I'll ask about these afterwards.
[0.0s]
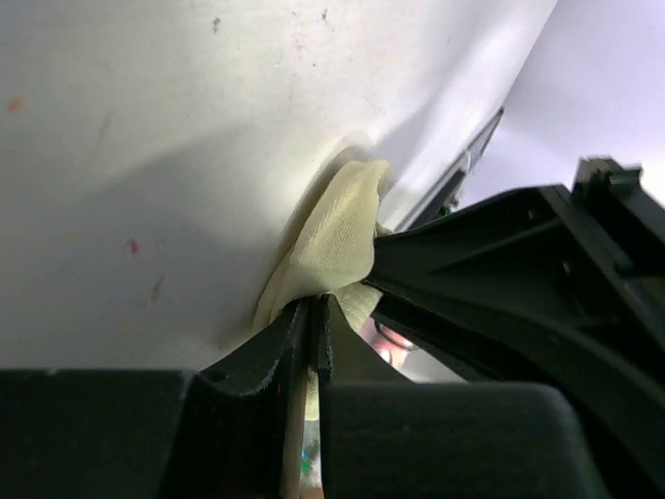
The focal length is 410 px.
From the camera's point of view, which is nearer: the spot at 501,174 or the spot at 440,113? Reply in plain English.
The spot at 440,113 is in front.
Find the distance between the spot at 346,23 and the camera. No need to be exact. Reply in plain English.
Depth: 3 inches.
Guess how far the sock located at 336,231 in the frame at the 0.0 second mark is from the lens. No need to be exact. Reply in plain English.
Maybe 5 inches.
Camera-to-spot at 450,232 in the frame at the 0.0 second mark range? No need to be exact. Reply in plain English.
It's about 6 inches away.
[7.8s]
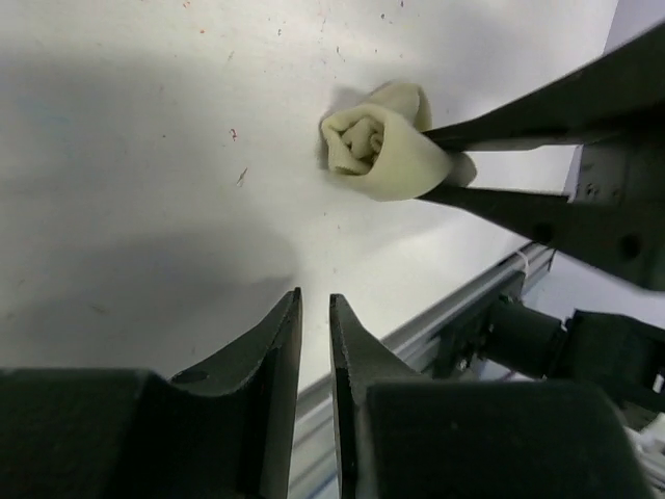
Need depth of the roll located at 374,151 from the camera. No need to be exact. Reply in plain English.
About 6 inches from the camera.
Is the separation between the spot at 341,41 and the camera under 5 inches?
no
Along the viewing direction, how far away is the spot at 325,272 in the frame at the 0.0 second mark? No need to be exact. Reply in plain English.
Close to 5 inches.
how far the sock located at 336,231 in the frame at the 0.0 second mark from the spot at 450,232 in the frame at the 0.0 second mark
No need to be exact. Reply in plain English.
~2 inches
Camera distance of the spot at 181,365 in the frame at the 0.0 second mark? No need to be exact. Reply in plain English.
Maybe 4 inches.
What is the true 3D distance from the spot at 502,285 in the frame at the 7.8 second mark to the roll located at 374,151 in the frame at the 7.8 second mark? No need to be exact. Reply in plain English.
Around 12 inches, point to point.
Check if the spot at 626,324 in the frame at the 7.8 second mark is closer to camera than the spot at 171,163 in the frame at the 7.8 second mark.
no
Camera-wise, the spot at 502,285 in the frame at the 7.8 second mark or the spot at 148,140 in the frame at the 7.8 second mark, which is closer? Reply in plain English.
It's the spot at 148,140 in the frame at the 7.8 second mark.
